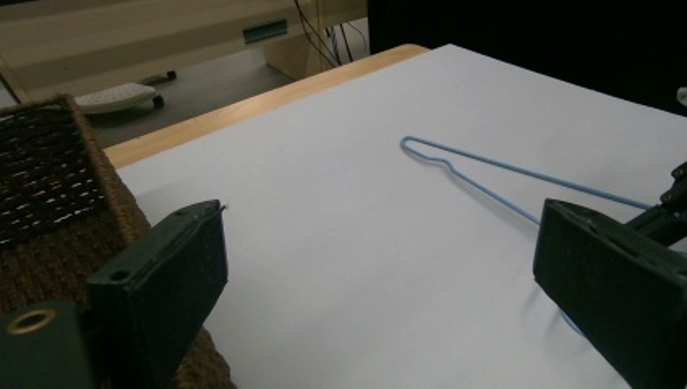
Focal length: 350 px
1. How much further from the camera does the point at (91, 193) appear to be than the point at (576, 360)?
I'd say 10.9 cm.
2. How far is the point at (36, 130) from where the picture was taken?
Maybe 29.3 cm.
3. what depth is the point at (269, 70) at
Around 202.6 cm.
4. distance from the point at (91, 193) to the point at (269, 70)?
The distance is about 183.5 cm.
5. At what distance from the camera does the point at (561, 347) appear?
Around 24.3 cm.
